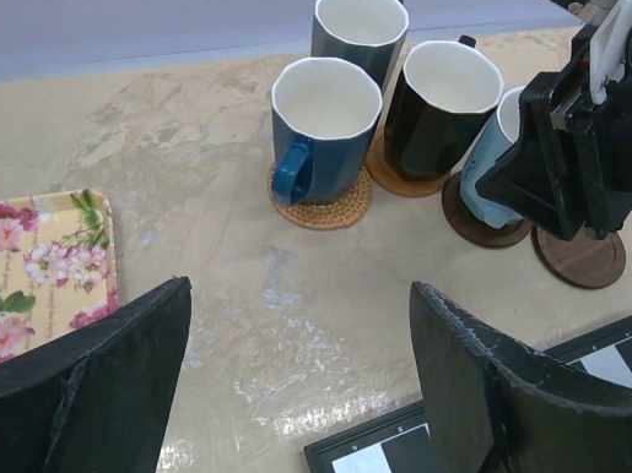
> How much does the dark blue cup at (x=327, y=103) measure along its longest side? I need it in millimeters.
118
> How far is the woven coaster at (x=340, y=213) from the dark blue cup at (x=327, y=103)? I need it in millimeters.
111
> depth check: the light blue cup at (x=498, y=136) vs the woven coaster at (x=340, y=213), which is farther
woven coaster
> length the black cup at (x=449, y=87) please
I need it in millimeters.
125
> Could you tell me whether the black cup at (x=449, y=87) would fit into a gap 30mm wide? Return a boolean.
False
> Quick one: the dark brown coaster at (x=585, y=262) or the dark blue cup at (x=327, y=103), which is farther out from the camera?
dark brown coaster
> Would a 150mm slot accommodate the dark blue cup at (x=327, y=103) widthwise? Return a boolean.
True
